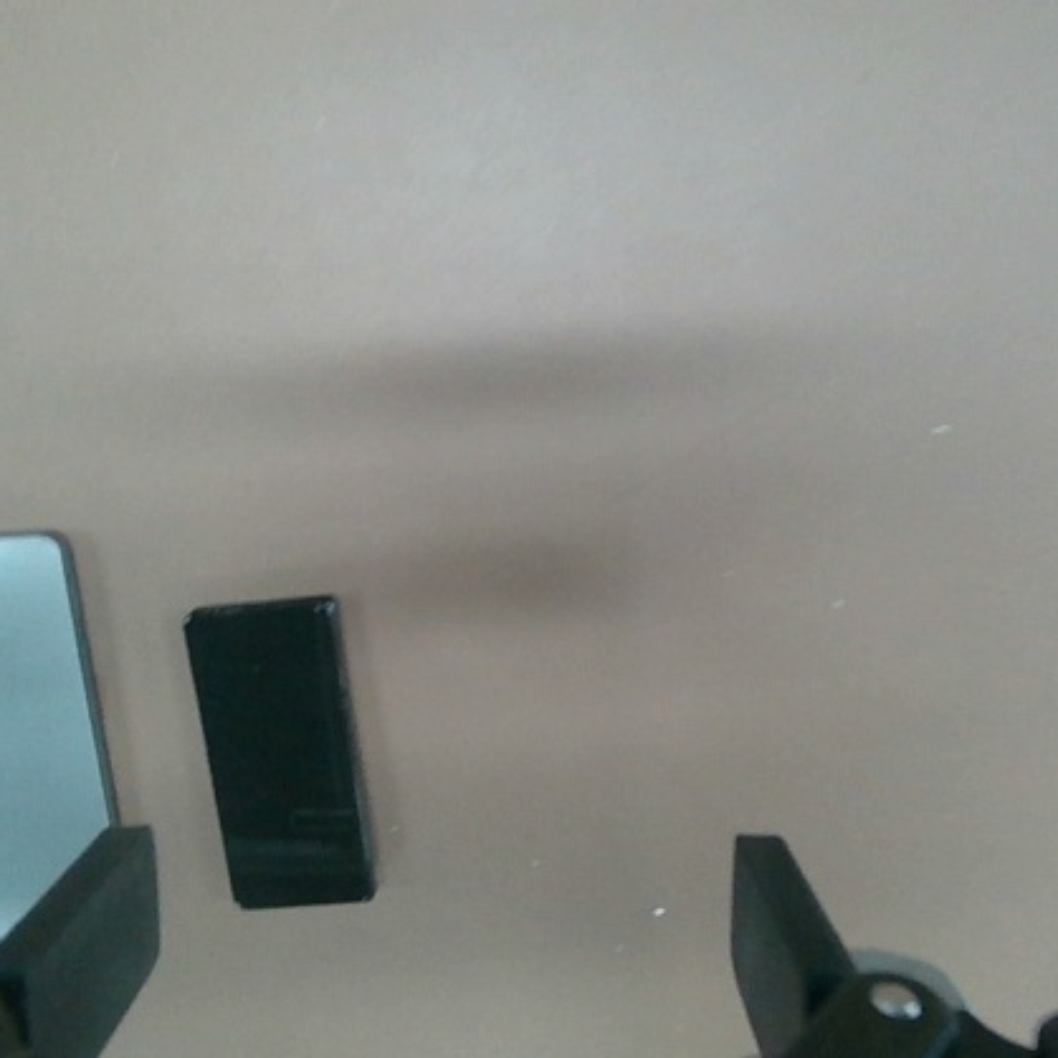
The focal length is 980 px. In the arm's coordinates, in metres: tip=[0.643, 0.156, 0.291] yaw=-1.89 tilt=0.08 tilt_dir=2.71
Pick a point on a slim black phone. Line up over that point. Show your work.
Slim black phone: pixel (269, 659)
Where the gripper would land: (496, 503)
Offset right in the picture ≈ -0.108 m
Offset up in the picture ≈ -0.072 m
Picture right, in the arm's axes = (cos(yaw), sin(yaw)) = (cos(-1.89), sin(-1.89)) = (-0.314, -0.949)
Picture up, in the arm's axes = (-sin(yaw), cos(yaw)) = (0.949, -0.314)
Move = offset right · picture right + offset up · picture up = -0.108 · (-0.314, -0.949) + (-0.072) · (0.949, -0.314) = (-0.034, 0.125) m
New position = tip + move = (0.643, 0.156) + (-0.034, 0.125) = (0.609, 0.281) m
Length of the move = √((-0.034)² + 0.125²) = 0.130 m
Lined up already (within 0.02 m)? 0.130 ≥ 0.02, so no
